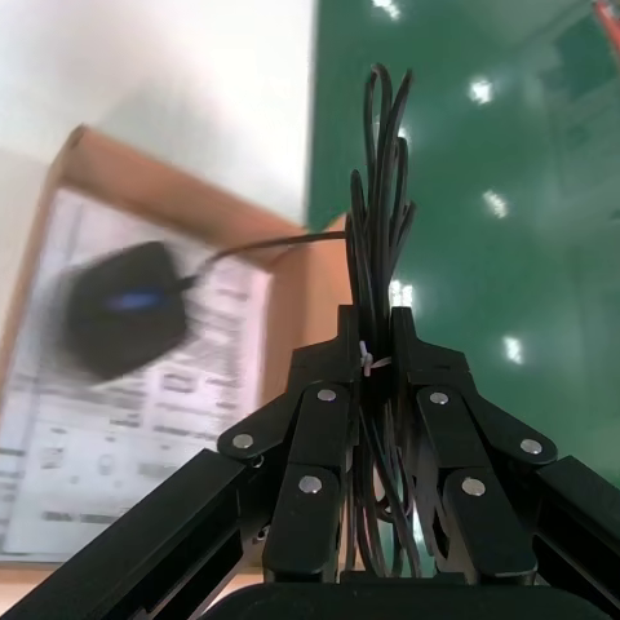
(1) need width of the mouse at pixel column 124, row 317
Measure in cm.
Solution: About 8.2 cm.
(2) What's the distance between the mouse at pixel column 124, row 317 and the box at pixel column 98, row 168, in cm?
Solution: About 9.1 cm.
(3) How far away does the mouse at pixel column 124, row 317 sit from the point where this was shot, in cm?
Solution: About 35.0 cm.
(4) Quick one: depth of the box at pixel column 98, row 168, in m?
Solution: About 0.340 m.
